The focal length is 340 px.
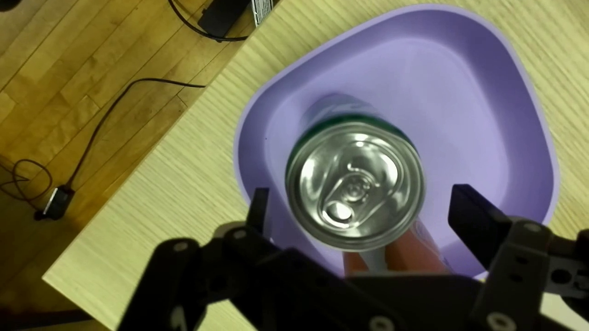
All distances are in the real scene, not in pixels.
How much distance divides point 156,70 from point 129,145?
9.57 inches

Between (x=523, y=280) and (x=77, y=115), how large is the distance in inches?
45.56

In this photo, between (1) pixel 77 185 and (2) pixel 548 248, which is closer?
(2) pixel 548 248

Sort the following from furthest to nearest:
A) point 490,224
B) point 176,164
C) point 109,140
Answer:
point 109,140
point 176,164
point 490,224

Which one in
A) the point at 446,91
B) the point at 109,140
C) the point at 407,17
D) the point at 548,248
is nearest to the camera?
the point at 548,248

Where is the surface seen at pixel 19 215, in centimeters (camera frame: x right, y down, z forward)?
(-89.7, 16.1, 109.3)

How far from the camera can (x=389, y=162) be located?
0.12 meters

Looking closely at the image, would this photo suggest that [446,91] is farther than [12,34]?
No

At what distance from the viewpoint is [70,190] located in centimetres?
105.7

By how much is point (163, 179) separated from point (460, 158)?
215mm

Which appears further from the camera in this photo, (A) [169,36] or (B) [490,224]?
(A) [169,36]

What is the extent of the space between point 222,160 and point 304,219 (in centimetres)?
12.9

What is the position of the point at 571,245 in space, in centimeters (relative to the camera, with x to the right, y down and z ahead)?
(9.3, 2.7, 11.5)

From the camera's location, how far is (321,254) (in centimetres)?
26.1

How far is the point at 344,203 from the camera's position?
13.0cm

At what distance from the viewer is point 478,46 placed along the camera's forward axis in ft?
0.65

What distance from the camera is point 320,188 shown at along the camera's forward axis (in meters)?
0.13

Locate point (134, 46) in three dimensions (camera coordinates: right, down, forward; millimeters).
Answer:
(-442, -327, 921)

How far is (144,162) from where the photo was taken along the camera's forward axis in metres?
0.25

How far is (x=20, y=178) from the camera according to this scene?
1.05 m

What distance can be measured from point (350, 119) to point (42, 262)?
1.39m

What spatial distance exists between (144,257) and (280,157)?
140mm

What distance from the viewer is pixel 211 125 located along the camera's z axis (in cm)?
23.9
